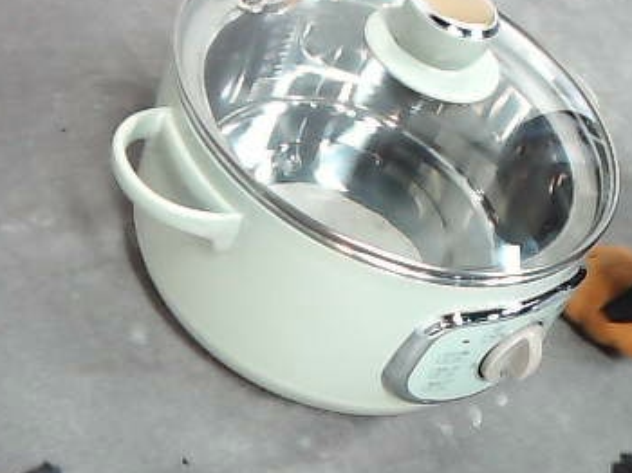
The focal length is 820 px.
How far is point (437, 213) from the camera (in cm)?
52.3
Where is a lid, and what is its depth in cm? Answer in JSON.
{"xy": [390, 165], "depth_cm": 52.5}
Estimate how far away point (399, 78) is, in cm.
37.9
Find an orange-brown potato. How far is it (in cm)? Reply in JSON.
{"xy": [616, 269], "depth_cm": 52.7}
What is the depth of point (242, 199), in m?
0.351
